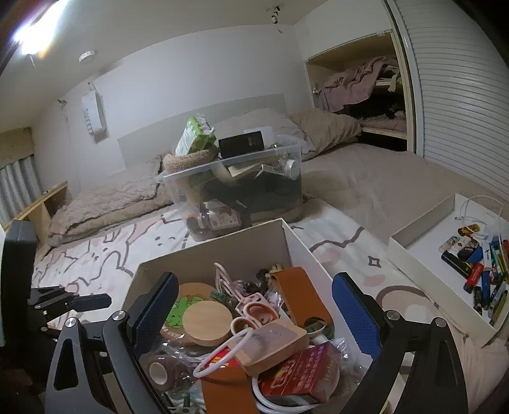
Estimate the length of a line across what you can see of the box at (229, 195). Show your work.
Real size ≈ 33.2 cm
Edges: (177, 207), (301, 180)
Apparent size = √((301 - 177)² + (207 - 180)²) = 127 px
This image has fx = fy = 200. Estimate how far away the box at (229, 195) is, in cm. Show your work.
Depth = focal length · real size / apparent size = 200 · 33.2 / 127 = 52.3 cm
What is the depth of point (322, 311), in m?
0.211
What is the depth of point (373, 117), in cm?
88.3
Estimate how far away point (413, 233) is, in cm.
30.0
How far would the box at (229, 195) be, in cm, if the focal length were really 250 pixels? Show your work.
Depth = focal length · real size / apparent size = 250 · 33.2 / 127 = 65.4 cm
